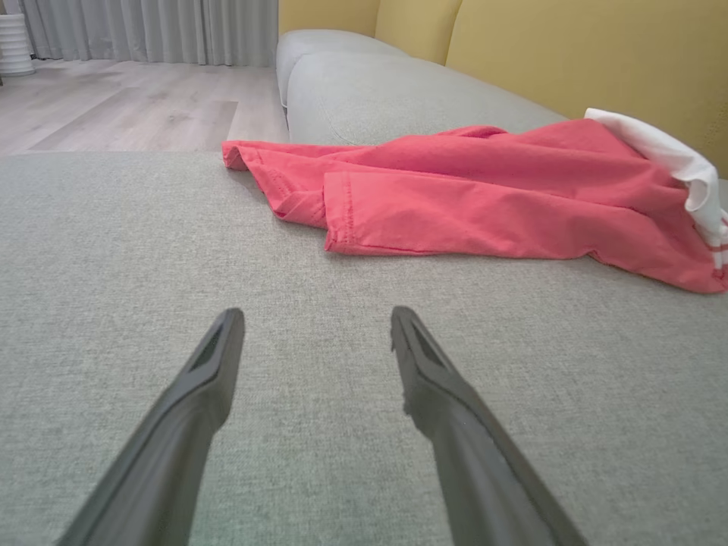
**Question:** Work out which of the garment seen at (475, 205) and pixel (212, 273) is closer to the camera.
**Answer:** Pixel (212, 273)

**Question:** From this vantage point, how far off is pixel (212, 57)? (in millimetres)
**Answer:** Around 3078 millimetres

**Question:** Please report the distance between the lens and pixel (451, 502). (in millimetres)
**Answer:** Around 74 millimetres

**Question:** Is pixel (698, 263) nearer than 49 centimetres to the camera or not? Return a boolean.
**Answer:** True

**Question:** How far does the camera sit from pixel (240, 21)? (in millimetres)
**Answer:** Around 3007 millimetres

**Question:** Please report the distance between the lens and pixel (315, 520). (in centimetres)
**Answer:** Around 11.7 centimetres

